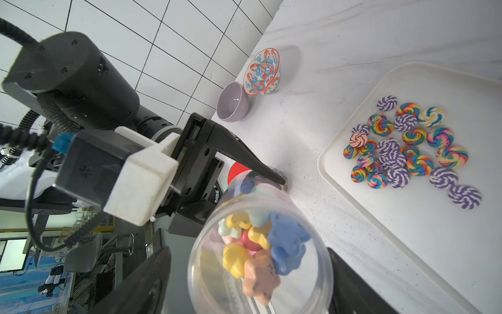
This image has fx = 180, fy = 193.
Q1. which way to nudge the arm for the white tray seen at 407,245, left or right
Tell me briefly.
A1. Right, no doubt.

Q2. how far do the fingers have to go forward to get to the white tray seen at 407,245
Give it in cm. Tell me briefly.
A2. It's 10.7 centimeters.

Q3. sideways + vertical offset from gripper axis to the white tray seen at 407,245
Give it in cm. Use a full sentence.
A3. The gripper should go 22.8 centimeters to the right and 12.4 centimeters down.

